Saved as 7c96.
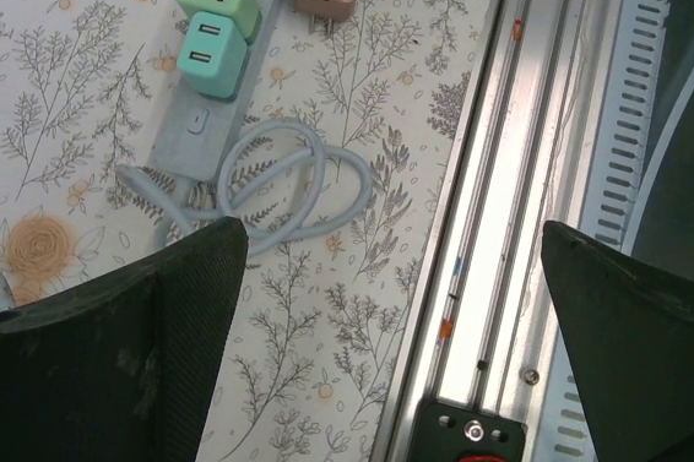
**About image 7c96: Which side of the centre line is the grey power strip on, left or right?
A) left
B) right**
A) left

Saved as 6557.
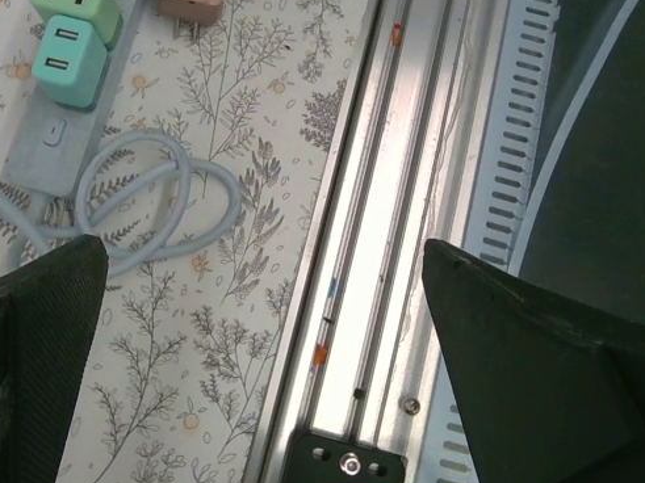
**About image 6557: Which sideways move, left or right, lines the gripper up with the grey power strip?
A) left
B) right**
A) left

